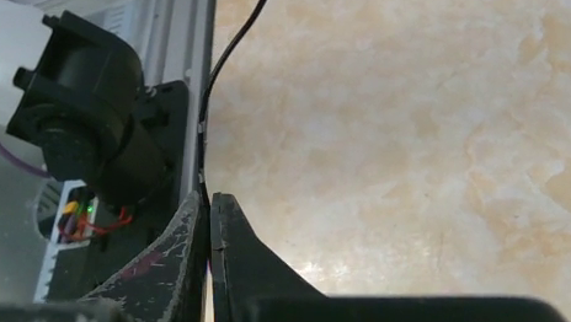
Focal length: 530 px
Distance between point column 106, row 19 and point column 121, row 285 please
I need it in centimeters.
I get 56.3 cm.
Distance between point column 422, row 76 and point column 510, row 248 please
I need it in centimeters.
I get 14.4 cm.
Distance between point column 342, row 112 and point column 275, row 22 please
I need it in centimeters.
I get 13.4 cm.
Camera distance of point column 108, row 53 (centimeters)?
The camera is 32.9 cm from point column 108, row 53.
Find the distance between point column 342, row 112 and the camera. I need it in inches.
I'd estimate 16.2 in.
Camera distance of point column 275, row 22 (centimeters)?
About 49.4 cm from the camera.
